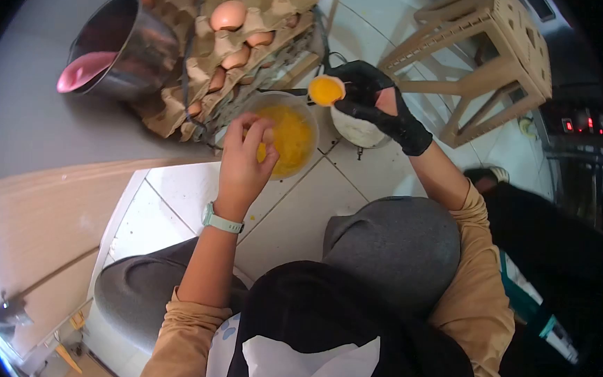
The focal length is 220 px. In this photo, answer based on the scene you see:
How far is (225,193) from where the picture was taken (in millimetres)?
267

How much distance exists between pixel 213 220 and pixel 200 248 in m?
0.044

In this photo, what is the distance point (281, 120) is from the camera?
0.460 metres

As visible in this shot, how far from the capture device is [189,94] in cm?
23.8

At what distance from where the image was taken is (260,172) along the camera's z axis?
285 mm

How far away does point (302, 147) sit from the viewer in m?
0.454

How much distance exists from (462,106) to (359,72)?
1.119 feet

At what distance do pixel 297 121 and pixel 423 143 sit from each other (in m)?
0.280

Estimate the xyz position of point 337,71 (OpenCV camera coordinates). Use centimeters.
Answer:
(4.6, -14.3, 23.5)

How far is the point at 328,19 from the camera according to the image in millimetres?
281

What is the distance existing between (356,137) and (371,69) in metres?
0.277

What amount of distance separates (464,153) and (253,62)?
65.8cm

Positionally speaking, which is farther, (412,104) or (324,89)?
(412,104)

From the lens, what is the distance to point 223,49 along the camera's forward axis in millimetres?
225

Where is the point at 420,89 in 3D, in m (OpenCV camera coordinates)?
(0.291, -0.242, 0.427)

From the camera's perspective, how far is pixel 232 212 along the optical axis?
270 mm

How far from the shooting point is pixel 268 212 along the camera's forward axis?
1.795ft

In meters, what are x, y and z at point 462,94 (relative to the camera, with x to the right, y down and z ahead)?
(0.349, -0.205, 0.335)

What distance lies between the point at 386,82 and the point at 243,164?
0.675 feet
